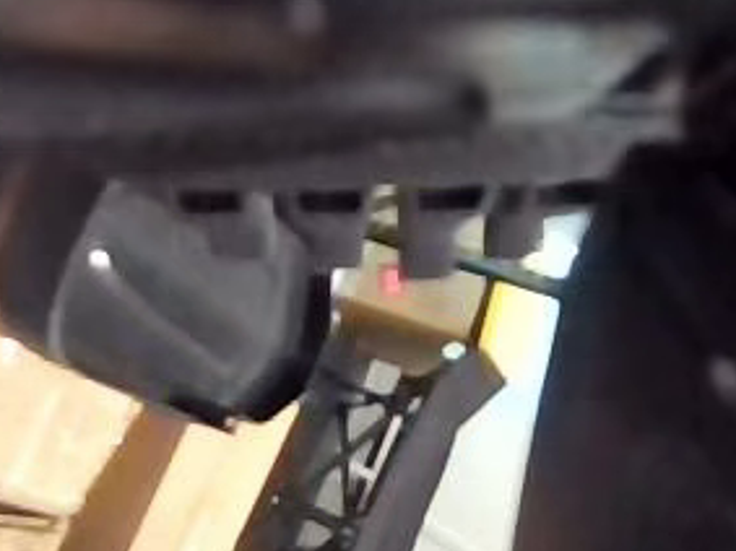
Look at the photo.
The surface at <245, 9> lies at a distance from the surface at <258, 227> of about 3.8 cm.
The surface at <102, 414> lies at a distance from the surface at <175, 139> of about 39.4 cm.
The camera is separated from the surface at <102, 414> by 42.0 cm.
Relative to the camera, the surface at <677, 102> sits at a depth of 5.6 cm.
The picture puts the surface at <274, 178> at a depth of 6.7 cm.
The surface at <713, 76> appears at a camera distance of 5.5 cm.
Looking at the surface at <175, 139> and the surface at <258, 227>, the one further back is the surface at <258, 227>.
